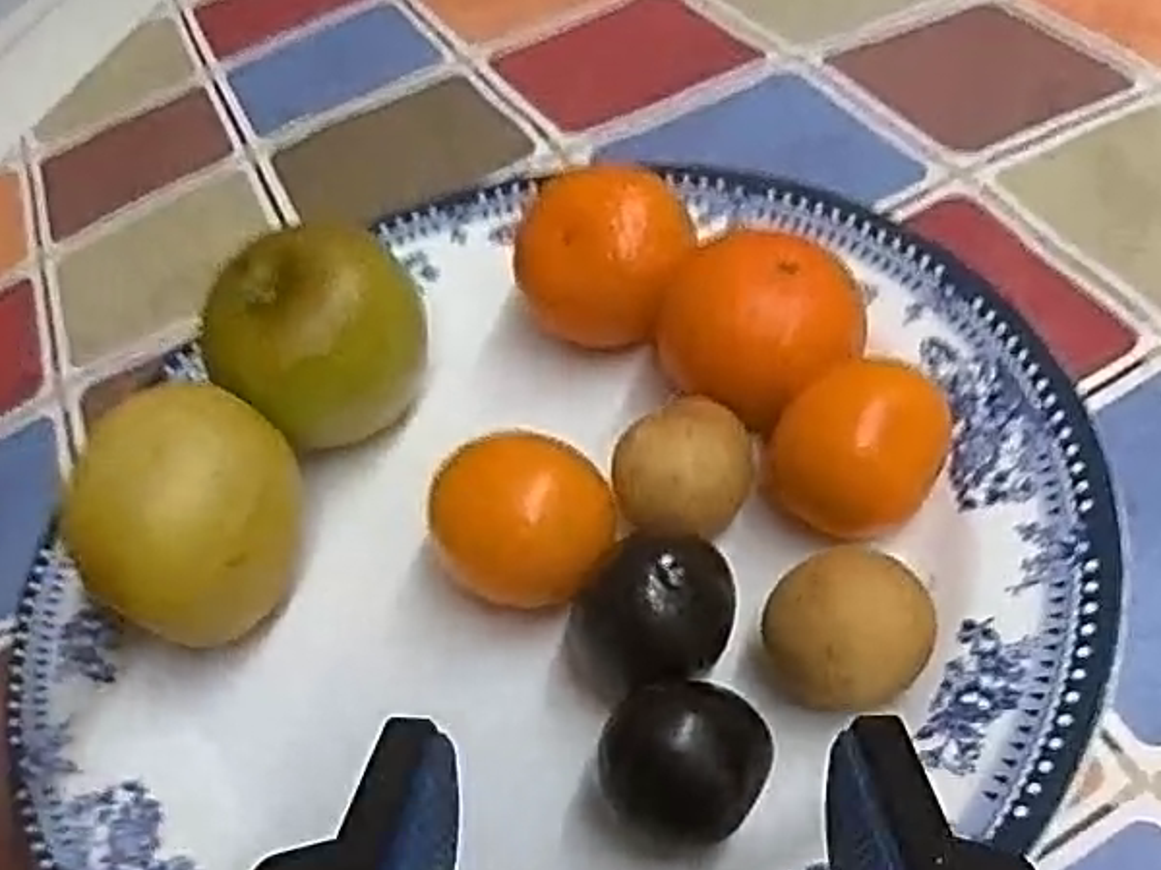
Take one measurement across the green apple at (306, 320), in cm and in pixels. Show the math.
True span ≈ 5.0 cm
Endpoints: (232, 257), (411, 408)
Apparent span = sqrt((411 - 232)^2 + (408 - 257)^2) = 234 px
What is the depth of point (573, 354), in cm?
26.3
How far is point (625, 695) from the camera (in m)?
0.198
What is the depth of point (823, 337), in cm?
22.3
